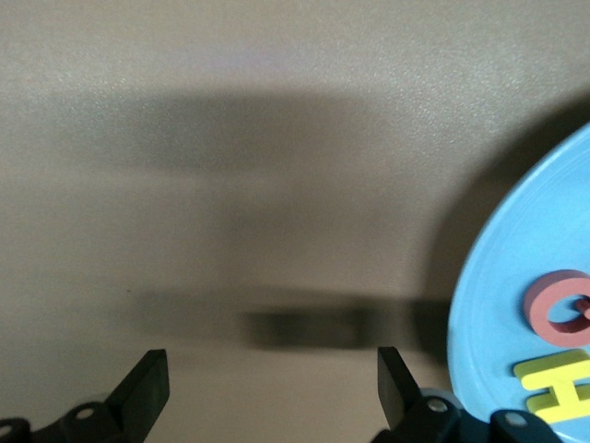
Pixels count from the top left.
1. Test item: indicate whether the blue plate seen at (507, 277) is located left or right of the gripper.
Right
